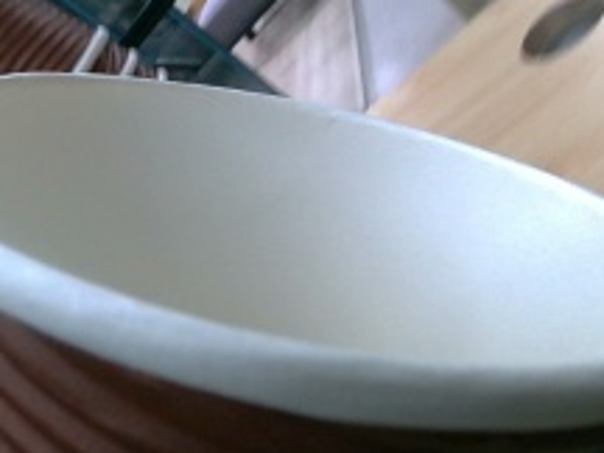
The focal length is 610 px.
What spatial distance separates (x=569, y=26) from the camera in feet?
1.213

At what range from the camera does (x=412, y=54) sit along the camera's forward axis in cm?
203.0

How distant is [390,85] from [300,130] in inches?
77.08

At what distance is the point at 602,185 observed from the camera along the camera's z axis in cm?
28.9

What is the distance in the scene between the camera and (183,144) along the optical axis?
12.3 cm

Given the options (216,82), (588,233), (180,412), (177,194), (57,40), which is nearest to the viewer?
(180,412)

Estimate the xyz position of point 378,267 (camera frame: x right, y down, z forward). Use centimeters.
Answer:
(1.3, 0.7, 11.3)

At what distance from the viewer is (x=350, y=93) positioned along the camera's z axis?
2.213 metres

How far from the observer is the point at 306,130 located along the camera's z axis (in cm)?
13.7

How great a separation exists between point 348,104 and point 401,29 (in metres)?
0.326

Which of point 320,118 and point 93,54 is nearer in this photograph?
point 320,118

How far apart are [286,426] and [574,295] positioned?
0.199ft

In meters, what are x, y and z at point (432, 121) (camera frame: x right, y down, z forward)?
(0.083, -0.070, 0.421)

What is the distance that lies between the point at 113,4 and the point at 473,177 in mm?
1686

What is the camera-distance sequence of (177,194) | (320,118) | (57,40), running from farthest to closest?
(57,40)
(320,118)
(177,194)

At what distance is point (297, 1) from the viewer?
139.36 inches

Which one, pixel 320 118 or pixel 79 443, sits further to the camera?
pixel 320 118

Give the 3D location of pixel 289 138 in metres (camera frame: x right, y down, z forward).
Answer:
(-0.003, -0.019, 0.135)

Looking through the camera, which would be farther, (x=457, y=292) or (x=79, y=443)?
(x=457, y=292)

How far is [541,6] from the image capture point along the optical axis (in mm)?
404

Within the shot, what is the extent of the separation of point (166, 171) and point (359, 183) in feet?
0.129

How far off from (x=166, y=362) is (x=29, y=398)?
1.4 cm

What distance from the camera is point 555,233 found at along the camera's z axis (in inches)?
3.94
